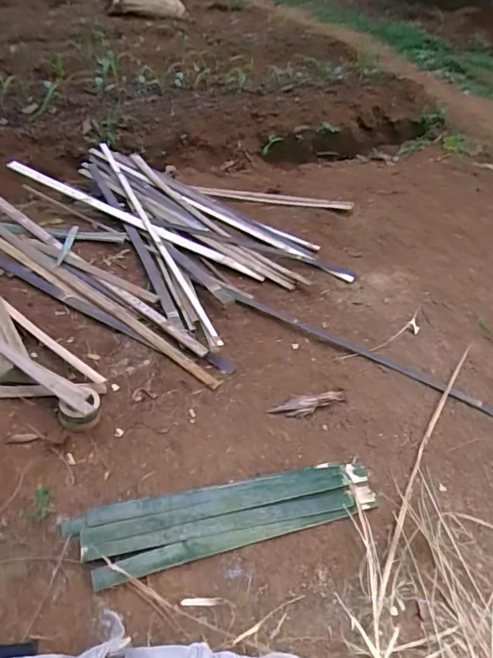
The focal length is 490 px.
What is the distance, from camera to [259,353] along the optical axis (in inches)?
47.17

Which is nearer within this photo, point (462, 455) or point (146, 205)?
point (462, 455)

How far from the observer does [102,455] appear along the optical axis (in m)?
0.932

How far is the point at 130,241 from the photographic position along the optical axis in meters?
1.433

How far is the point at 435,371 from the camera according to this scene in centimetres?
122.2

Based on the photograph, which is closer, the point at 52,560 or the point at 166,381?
the point at 52,560

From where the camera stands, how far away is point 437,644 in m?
0.710

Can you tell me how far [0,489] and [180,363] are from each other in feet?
1.433

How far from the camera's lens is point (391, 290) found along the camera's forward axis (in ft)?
4.796

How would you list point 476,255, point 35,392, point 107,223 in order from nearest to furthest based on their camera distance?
1. point 35,392
2. point 107,223
3. point 476,255

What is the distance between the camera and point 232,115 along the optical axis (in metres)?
2.499

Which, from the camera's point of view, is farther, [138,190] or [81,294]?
[138,190]

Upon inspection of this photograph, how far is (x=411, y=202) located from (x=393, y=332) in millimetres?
793

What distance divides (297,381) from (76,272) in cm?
65.4

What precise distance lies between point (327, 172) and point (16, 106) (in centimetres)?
144.4

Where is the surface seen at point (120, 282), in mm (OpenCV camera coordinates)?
(-333, -123, 1303)

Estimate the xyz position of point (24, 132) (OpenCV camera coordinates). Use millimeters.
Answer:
(-978, -864, 2190)

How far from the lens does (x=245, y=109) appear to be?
99.54 inches

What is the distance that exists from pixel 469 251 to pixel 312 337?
790mm

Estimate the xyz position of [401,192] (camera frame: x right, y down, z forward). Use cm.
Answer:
(61.2, -53.6, 193.5)

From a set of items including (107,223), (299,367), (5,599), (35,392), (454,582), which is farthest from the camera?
(107,223)

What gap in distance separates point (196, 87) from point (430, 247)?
149.0cm

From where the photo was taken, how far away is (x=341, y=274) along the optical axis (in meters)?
1.478
